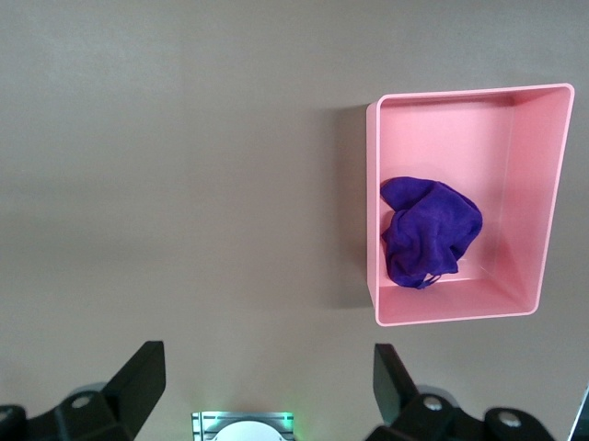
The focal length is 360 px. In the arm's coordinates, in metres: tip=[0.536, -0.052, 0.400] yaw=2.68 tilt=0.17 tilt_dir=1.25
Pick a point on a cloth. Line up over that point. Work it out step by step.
Cloth: at (436, 220)
Going straight down, the gripper lands at: (280, 187)
Gap right in the picture ~ 0.235 m
Gap up in the picture ~ -0.047 m
Picture right, in the arm's axes = (cos(yaw), sin(yaw)) = (cos(2.68), sin(2.68)) = (-0.895, 0.445)
Picture up, in the arm's axes = (-sin(yaw), cos(yaw)) = (-0.445, -0.895)
Move = gap right * picture right + gap up * picture up = 0.235 * (-0.895, 0.445) + (-0.047) * (-0.445, -0.895) = (-0.189, 0.147) m
Target = tip + move = (0.536, -0.052) + (-0.189, 0.147) = (0.347, 0.095) m
Distance to move = sqrt((-0.189)**2 + 0.147**2) = 0.239 m
Already lined up (within 0.02 m)? 0.239 >= 0.02, so no
